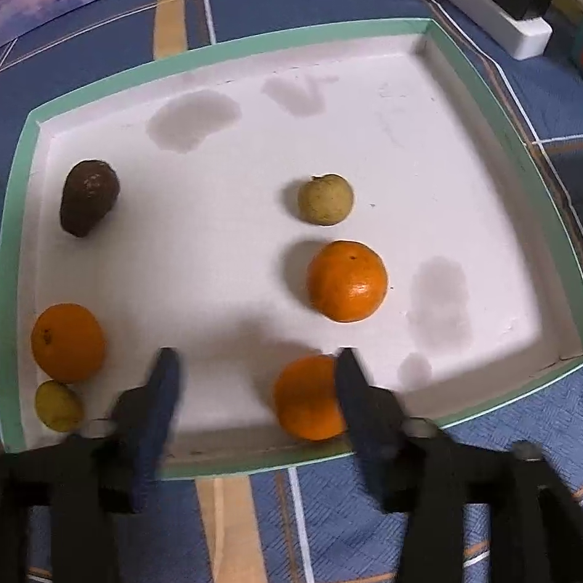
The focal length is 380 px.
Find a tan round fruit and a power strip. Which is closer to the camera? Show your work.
Tan round fruit: at (325, 199), depth ≈ 17.0 cm
Power strip: at (492, 9), depth ≈ 21.3 cm
Depths: 17.0 < 21.3
Closer to the camera: tan round fruit
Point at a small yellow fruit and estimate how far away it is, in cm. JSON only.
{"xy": [58, 405], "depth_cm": 15.5}
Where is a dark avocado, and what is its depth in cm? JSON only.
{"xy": [89, 204], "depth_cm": 18.8}
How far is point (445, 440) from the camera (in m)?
0.07
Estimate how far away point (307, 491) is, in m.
0.15
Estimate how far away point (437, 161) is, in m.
0.19
